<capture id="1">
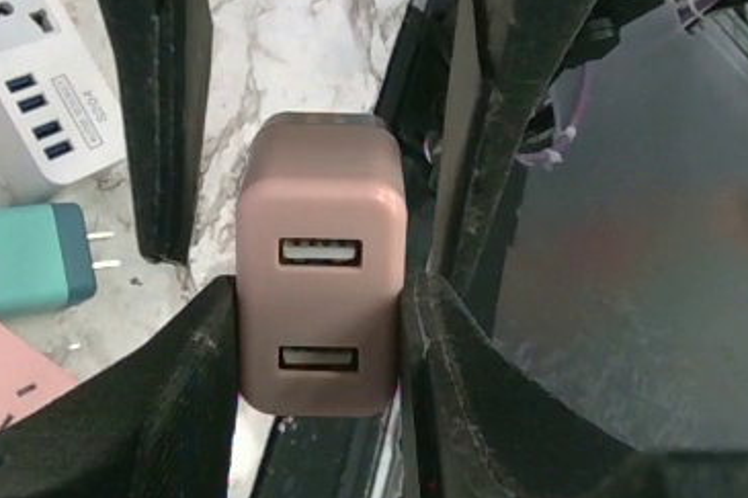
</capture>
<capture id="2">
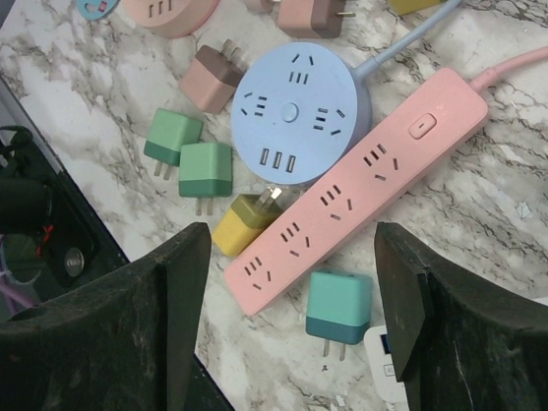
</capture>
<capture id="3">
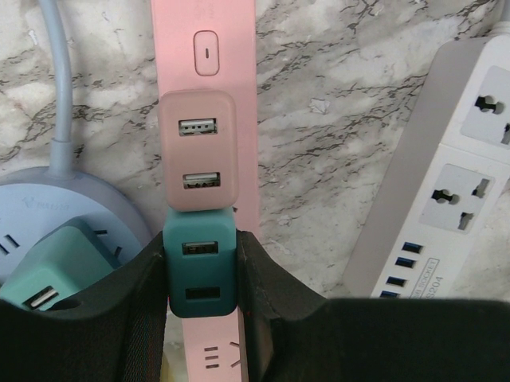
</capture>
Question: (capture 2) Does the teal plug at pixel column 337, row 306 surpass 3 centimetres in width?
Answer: yes

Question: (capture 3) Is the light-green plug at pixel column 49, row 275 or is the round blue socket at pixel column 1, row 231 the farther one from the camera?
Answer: the round blue socket

